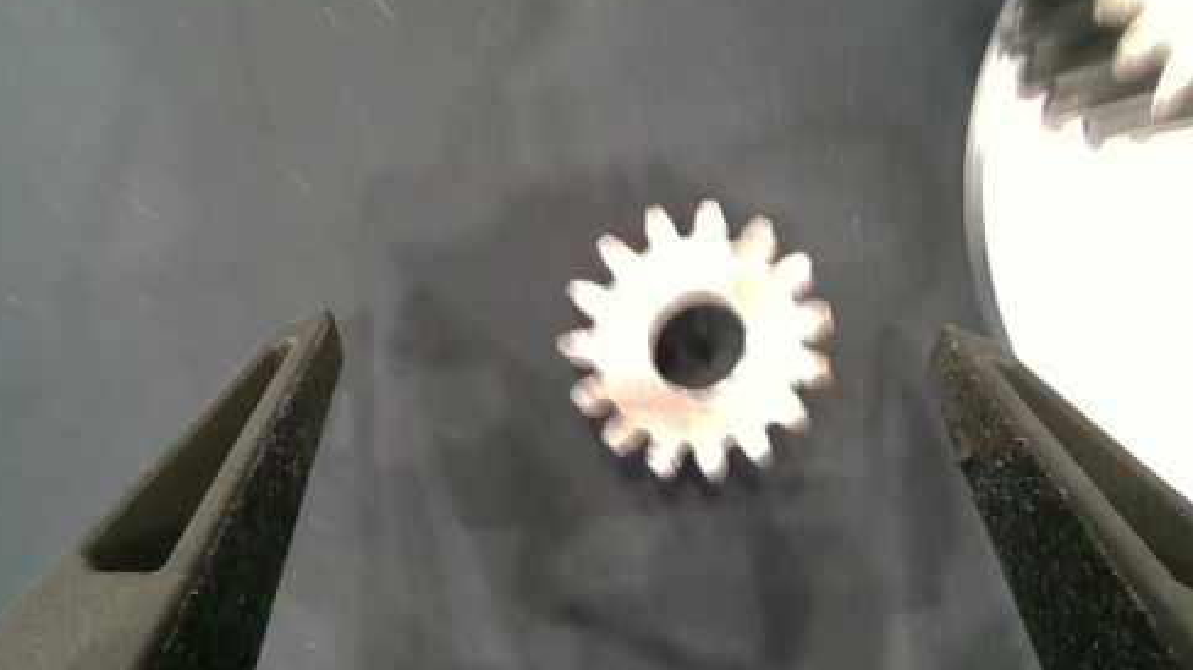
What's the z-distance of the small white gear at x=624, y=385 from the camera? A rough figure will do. 125 mm
